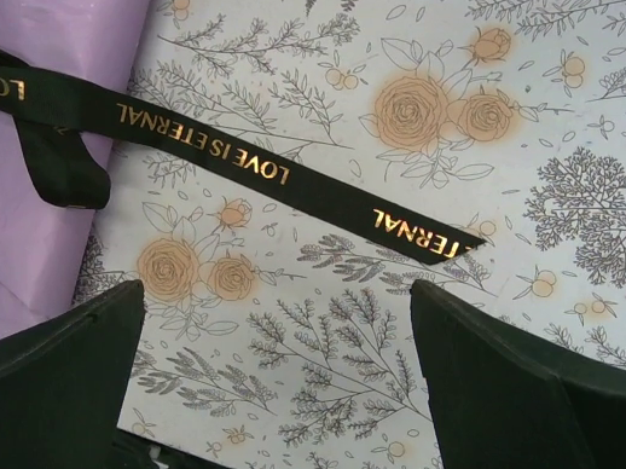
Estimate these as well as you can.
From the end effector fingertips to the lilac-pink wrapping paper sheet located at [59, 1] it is 19.8 centimetres.
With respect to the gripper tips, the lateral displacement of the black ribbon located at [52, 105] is 11.4 centimetres to the left.
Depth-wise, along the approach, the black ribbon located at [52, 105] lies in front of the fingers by 11.9 centimetres.
